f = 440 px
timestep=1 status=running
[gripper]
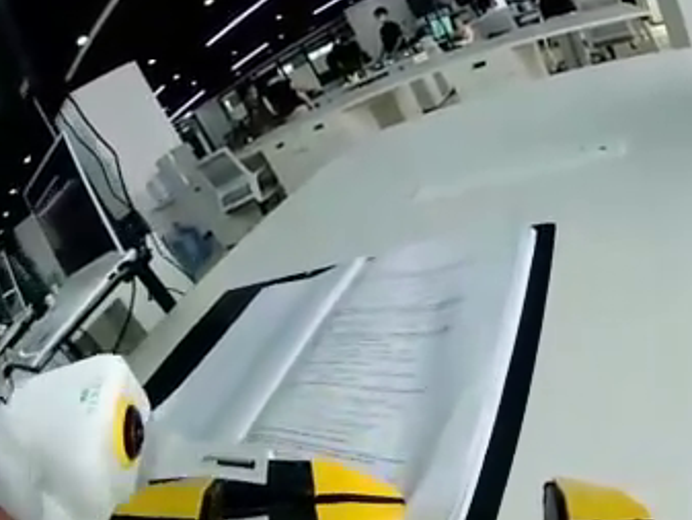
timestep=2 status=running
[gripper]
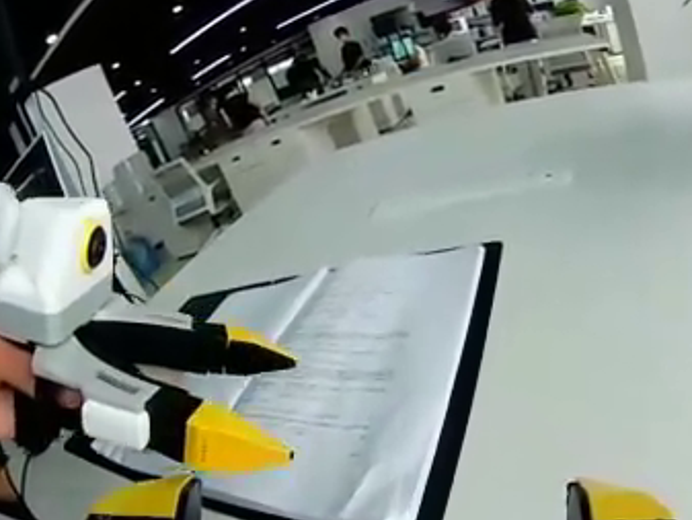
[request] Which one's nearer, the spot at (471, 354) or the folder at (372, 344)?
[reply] spot at (471, 354)
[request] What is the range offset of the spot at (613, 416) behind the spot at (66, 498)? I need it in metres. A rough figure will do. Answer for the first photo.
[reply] 0.07
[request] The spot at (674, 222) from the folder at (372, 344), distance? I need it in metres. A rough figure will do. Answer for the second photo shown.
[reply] 0.30
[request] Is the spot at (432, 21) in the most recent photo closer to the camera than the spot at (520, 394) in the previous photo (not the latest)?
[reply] nope
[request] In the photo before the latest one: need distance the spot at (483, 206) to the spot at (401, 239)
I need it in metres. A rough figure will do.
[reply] 0.10
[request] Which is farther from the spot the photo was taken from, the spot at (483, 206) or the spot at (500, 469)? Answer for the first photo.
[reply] spot at (483, 206)
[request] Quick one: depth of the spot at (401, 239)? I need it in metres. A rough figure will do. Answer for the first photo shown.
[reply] 0.49
